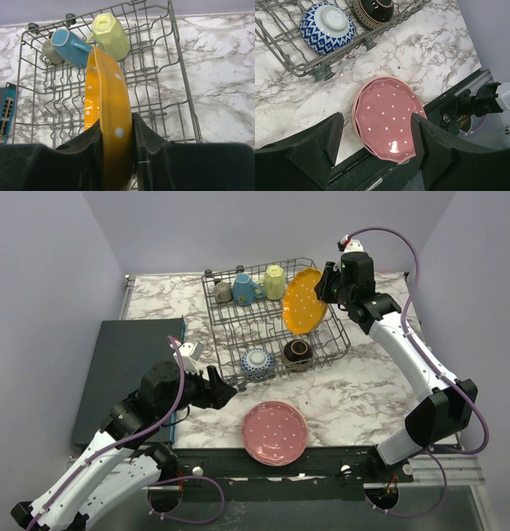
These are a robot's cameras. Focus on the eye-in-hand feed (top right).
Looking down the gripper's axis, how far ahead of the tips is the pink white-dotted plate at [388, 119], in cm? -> 11.8 cm
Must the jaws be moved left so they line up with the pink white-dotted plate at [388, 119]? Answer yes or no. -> no
